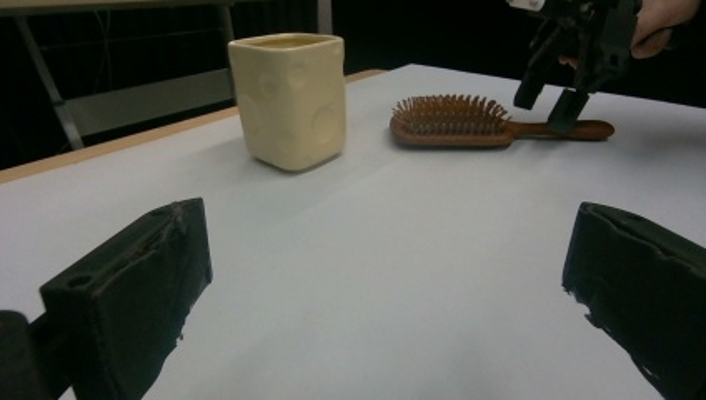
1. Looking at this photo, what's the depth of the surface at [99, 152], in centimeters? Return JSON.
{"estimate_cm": 44.1}
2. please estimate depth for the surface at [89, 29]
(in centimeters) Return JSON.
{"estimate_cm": 139.1}
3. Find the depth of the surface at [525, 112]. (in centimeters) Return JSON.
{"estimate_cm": 47.2}
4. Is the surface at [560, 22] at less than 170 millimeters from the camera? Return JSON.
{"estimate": false}
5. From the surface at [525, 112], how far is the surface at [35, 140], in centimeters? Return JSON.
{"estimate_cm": 179.6}
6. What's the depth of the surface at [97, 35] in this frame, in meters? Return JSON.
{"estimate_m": 1.418}
